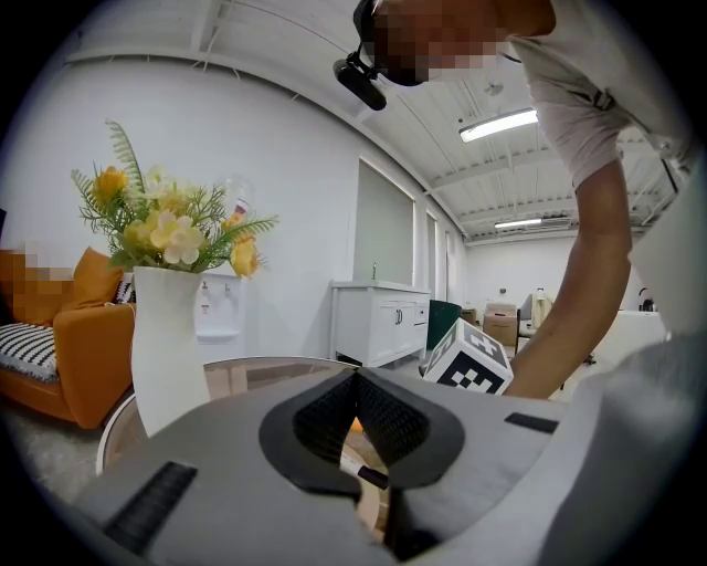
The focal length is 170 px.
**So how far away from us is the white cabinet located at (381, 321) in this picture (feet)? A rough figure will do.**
4 ft

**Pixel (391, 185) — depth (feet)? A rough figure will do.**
8 ft

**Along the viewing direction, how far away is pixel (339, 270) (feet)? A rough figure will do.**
5 ft

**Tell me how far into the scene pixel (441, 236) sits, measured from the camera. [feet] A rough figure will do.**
11 ft

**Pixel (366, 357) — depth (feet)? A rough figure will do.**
4 ft

